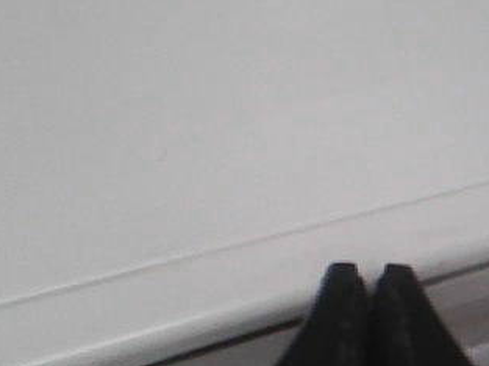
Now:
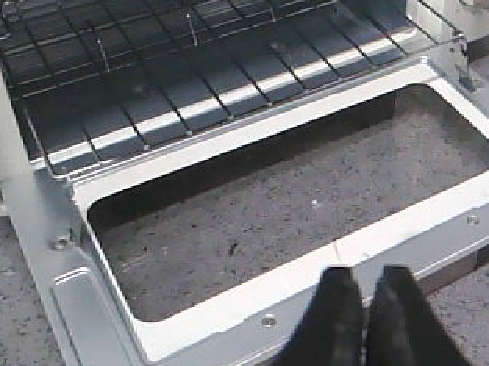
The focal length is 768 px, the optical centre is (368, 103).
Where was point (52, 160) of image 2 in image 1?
out of view
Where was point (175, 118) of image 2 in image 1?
out of view
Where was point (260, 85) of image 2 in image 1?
out of view
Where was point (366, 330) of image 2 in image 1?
on the gripper
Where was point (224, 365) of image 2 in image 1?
out of view
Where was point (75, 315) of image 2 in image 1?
out of view
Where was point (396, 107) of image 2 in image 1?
out of view
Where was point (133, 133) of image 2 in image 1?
out of view
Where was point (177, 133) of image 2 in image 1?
out of view
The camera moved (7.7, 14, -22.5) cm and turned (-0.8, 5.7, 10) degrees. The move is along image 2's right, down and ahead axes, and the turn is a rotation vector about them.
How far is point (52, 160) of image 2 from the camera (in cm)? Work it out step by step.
In image 1: out of view, so can't triangulate
Depth ≈ 41.5 cm
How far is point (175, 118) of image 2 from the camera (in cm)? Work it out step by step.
In image 1: out of view, so can't triangulate
Depth ≈ 44.6 cm
